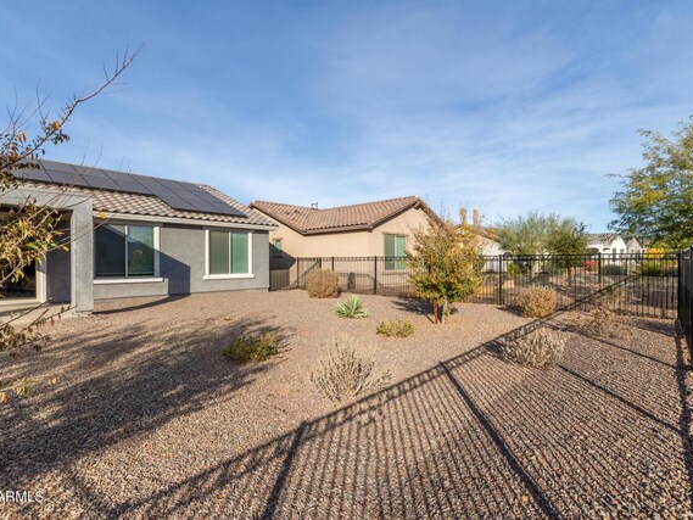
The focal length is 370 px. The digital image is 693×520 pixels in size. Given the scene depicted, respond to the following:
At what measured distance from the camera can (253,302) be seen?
46.2ft

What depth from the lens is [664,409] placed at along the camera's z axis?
175 inches

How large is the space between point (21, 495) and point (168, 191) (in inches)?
595

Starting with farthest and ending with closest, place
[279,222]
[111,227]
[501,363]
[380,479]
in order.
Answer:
[279,222]
[111,227]
[501,363]
[380,479]

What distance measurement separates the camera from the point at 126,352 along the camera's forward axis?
23.2 ft

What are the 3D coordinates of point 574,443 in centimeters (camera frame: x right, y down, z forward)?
(230, 186, 370)

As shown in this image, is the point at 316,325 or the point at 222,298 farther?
the point at 222,298

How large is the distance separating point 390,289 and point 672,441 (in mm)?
15629

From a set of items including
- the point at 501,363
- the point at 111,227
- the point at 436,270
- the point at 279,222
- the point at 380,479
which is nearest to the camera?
the point at 380,479

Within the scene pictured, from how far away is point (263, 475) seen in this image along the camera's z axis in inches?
131

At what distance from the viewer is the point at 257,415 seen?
453cm

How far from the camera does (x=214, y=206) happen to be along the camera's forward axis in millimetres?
16387

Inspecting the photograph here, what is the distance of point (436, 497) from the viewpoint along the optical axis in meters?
3.03

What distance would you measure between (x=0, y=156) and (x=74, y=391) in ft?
13.4

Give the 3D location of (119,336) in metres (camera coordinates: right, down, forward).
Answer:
(-5.11, 1.74, 8.27)

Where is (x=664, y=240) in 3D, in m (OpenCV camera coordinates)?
(11.62, -0.70, 13.38)

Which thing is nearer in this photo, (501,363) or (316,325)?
(501,363)

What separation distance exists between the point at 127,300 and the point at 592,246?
63.1m

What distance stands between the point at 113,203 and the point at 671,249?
20.7 m

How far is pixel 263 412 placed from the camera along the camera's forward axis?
465 centimetres

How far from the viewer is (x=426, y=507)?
2.92m

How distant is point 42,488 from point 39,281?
12489mm

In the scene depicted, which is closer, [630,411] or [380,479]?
[380,479]
